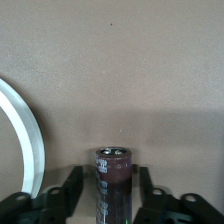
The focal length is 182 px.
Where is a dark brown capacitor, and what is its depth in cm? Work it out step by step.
Position in the image: (113, 182)
Edge pixels: (96, 185), (131, 185)
Size in pixels = 131 − 96 = 35 px
Real size ≈ 2.7 cm
Depth = focal length × real size / size in pixels = 182 × 2.7 / 35 = 14.0 cm
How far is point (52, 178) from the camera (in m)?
0.159
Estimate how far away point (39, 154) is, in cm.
14.4
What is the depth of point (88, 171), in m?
0.160
